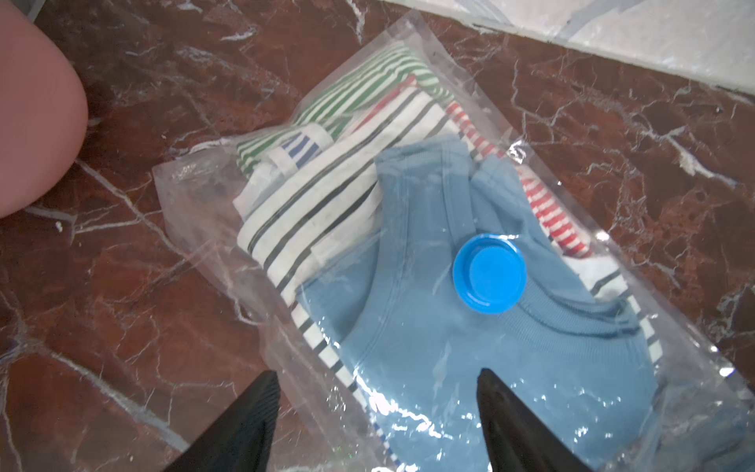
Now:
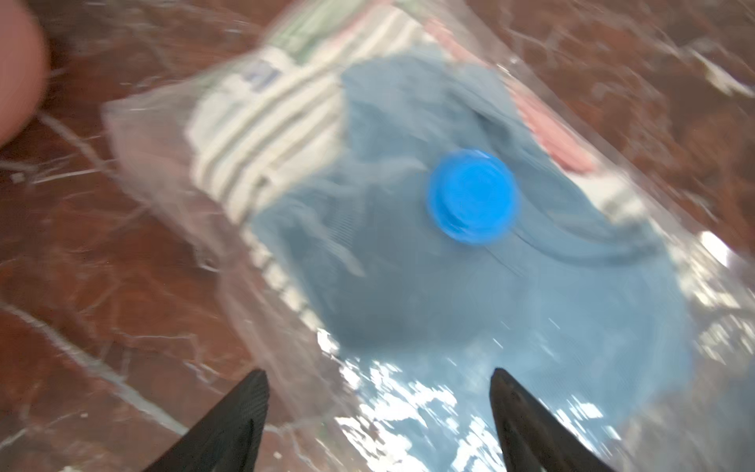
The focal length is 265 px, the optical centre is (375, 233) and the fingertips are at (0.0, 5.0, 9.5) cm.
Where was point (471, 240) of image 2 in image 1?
[485, 310]
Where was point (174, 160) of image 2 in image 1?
[217, 220]
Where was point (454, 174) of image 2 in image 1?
[474, 254]
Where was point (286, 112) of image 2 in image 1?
[327, 188]
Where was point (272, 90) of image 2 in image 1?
[312, 165]
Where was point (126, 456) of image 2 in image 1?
out of view
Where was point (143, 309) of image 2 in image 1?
[185, 358]
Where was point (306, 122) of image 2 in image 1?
[345, 199]
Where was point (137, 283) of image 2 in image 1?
[178, 333]
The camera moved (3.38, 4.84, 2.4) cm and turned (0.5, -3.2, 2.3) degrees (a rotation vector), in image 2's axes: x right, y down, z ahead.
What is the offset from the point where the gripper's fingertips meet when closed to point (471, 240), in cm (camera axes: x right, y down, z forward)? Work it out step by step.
Match in image 1: (485, 310)
Lens distortion: small
Corrected for the turn = (485, 310) rotated by (-0.5, 3.2, -2.3) degrees = (506, 310)
Disparity in y = 310 - 240 = 70 px
Pixels from centre = 310 - 233 = 77 px
Depth = (focal length * move down - pixels from centre * move ahead) / disparity = (265 * 4.84 - 77 * 2.4) / 70 = (1282.6 - 184.8) / 70 = 1097.8 / 70 = 15.7 cm
Right of the camera = (x - centre x) * depth / focal length = (471 - 375) * 15.7 / 265 = 5.7 cm
Down from the camera = (y - centre y) * depth / focal length = (240 - 233) * 15.7 / 265 = 0.4 cm
Offset = (right, down, depth) - fingertips = (5.7, 0.4, 15.7) - (0.0, 5.0, 9.5) = (5.7, -4.6, 6.2) cm
Between the fingers? no
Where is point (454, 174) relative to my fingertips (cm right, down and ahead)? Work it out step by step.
Match in image 1: (474, 254)
Lens distortion: small
Corrected for the turn = (474, 254) rotated by (-0.5, 3.2, -2.3) degrees = (492, 252)
Disparity in y = 252 - 174 = 78 px
Pixels from centre = 252 - 233 = 19 px
Depth = (focal length * move down - pixels from centre * move ahead) / disparity = (265 * 4.84 - 19 * 2.4) / 78 = (1282.6 - 45.6) / 78 = 1237 / 78 = 15.9 cm
Right of the camera ~ 4.7 cm
Down from the camera ~ -3.3 cm
Offset = (right, down, depth) - fingertips = (4.7, -3.3, 15.9) - (0.0, 5.0, 9.5) = (4.7, -8.3, 6.4) cm
Between the fingers? no
